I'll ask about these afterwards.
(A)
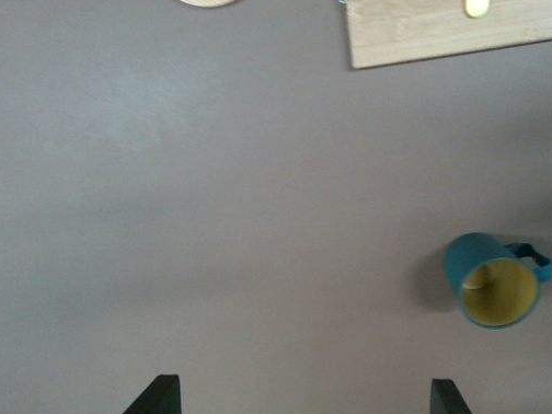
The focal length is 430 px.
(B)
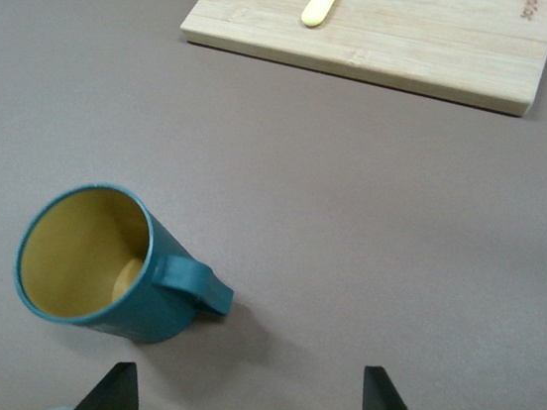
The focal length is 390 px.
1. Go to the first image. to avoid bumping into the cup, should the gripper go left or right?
left
